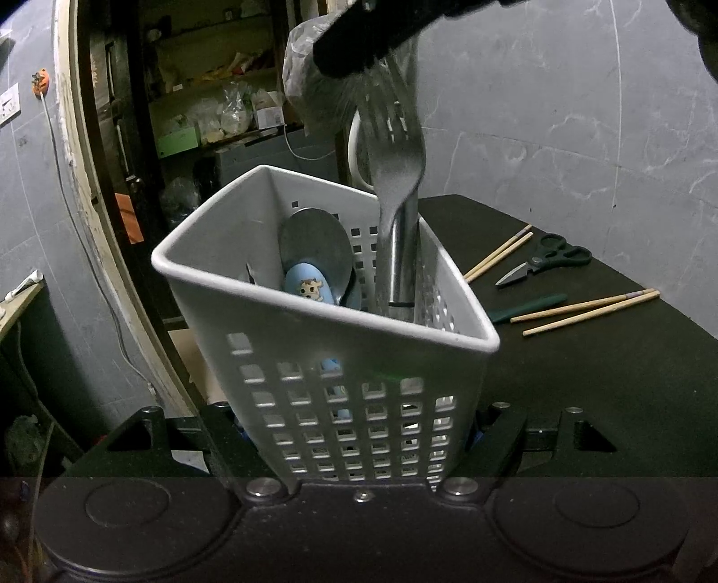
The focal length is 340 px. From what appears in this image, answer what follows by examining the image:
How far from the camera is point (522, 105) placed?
42.7cm

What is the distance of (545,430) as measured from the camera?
8.7 centimetres

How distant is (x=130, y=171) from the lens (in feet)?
3.83

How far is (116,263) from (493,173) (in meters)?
0.92

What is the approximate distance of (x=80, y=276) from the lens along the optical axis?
0.65m

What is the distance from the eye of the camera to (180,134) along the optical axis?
1479 millimetres

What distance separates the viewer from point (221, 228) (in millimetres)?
109

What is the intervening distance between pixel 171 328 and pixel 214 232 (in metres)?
1.83

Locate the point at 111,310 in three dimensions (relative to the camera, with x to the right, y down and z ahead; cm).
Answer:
(-69.4, -0.1, 73.5)

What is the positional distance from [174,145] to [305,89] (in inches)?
54.82

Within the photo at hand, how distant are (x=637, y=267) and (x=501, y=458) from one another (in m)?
0.43

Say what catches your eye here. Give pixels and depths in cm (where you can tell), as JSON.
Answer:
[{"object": "steel ladle", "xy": [315, 246], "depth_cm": 16.7}, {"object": "black table", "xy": [584, 380], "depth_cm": 23.3}, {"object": "steel fork", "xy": [396, 148]}, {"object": "white perforated utensil basket", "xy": [251, 287]}, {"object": "steel tube handle", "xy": [404, 270], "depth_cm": 14.5}, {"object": "blue cartoon spoon", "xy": [310, 287], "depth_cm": 16.6}]

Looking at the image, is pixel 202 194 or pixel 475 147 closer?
pixel 475 147

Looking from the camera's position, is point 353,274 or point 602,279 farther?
point 602,279

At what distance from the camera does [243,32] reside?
1.34m

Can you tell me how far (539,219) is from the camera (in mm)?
494

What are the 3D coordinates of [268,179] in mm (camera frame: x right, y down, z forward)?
(-47, -64, 151)

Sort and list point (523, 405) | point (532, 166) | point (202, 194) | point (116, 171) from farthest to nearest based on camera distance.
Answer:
point (202, 194), point (116, 171), point (532, 166), point (523, 405)
